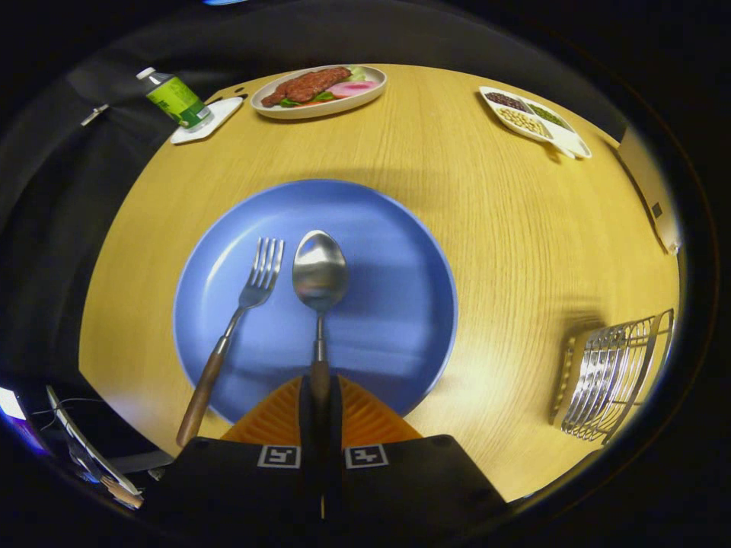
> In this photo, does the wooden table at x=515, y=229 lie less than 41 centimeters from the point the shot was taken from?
yes
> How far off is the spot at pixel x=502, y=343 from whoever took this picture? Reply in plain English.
As far as I can tell, the spot at pixel x=502, y=343 is 15.1 centimeters from the camera.
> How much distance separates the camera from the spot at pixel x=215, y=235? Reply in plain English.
From the lens, the spot at pixel x=215, y=235 is about 16.8 centimeters away.
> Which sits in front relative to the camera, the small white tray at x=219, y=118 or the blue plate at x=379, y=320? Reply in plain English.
Of the small white tray at x=219, y=118 and the blue plate at x=379, y=320, the camera is closer to the blue plate.
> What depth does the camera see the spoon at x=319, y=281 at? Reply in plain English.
The distance from the camera to the spoon at x=319, y=281 comes out to 16.4 centimeters.
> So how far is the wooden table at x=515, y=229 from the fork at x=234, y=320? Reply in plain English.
The actual distance between the wooden table at x=515, y=229 and the fork at x=234, y=320 is close to 23.3 centimeters.
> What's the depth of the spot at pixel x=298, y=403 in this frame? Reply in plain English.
The camera sees the spot at pixel x=298, y=403 at a depth of 10.2 centimeters.
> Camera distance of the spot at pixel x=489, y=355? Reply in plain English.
Looking through the camera, the spot at pixel x=489, y=355 is about 15.0 centimeters away.
